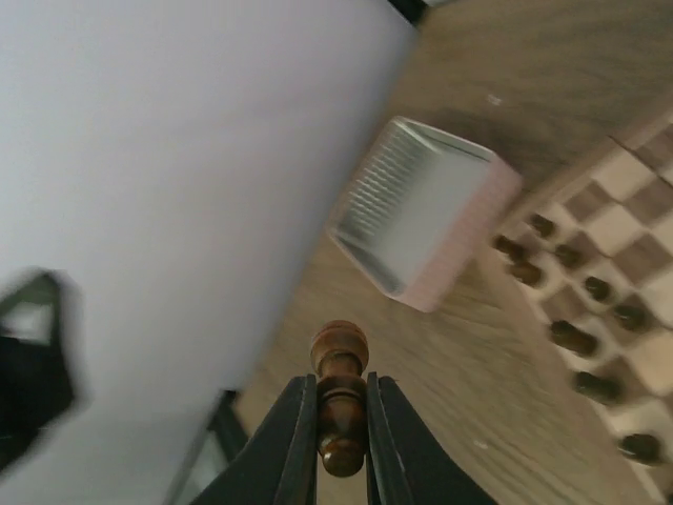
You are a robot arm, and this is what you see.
Prompt: When you look at this photo, can you tell me which of the two, pixel (124,356) or pixel (20,417), is positioned farther away from the camera that took it?
Response: pixel (124,356)

Prompt: Estimate the depth separation of pixel (68,223) relative to pixel (531,117). Measure in cm. A rough figure will do.
Response: 11 centimeters

Prompt: I'd like to know how much farther pixel (43,95) is than pixel (68,383) from where the camera is. Measure in cm. A rough figure will do.
Response: 30 centimeters

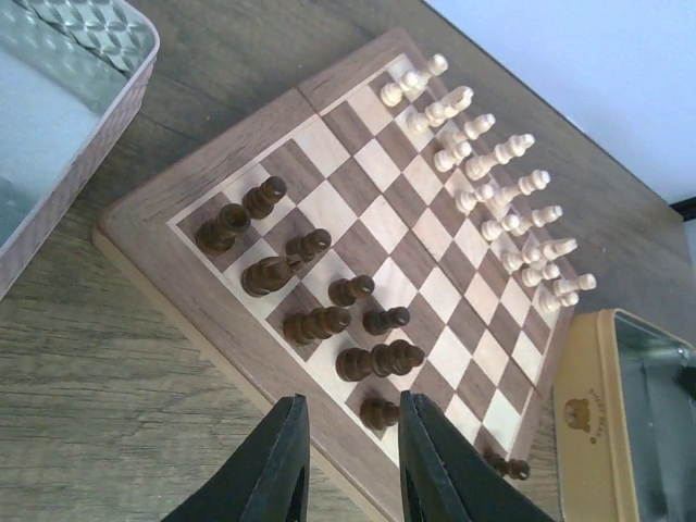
Prompt: When you look at this photo, can you tell me which of the two, pixel (406,462) or pixel (600,107), is positioned farther away from the camera that took it?
Response: pixel (600,107)

Prompt: Estimate the depth separation of pixel (600,305) relative to pixel (386,209). Measure in cm. A rough figure will do.
Response: 19 centimeters

